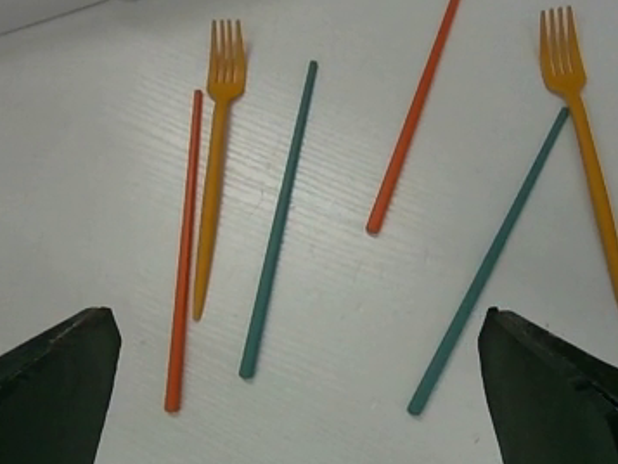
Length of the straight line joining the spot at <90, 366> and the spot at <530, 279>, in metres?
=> 0.28 metres
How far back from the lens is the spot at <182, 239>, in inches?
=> 15 inches
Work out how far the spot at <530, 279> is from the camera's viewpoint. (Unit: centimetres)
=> 36 centimetres
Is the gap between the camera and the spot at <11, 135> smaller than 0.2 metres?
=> nope
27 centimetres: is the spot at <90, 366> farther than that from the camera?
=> nope
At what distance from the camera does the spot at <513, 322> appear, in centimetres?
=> 13 centimetres
